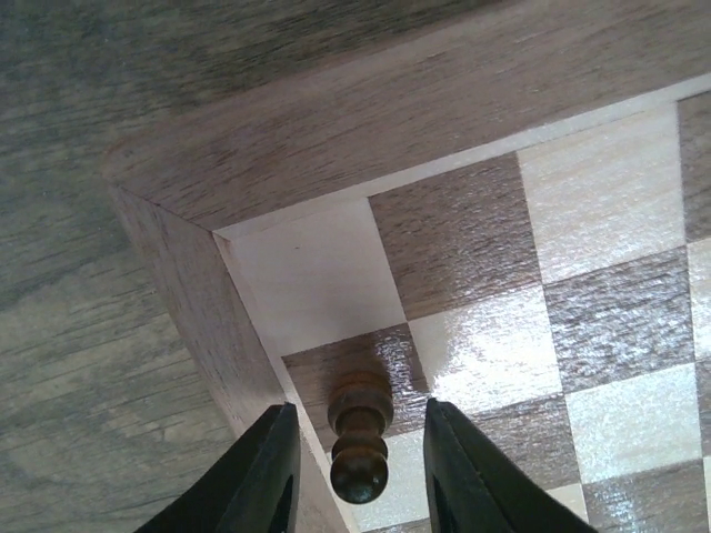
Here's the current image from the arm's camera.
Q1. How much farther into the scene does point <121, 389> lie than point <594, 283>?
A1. 0.042 m

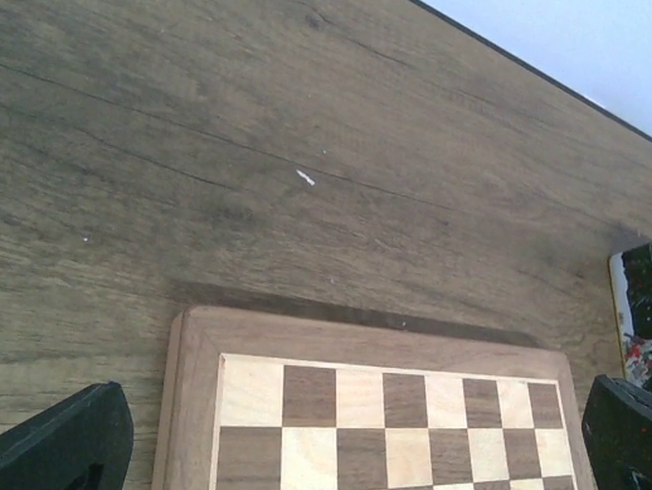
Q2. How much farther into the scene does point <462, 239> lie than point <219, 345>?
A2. 0.148 m

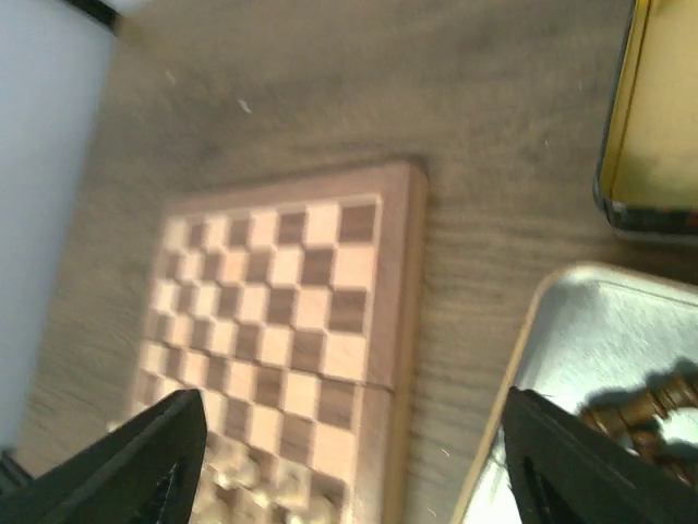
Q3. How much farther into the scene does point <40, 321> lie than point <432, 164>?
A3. 0.388 m

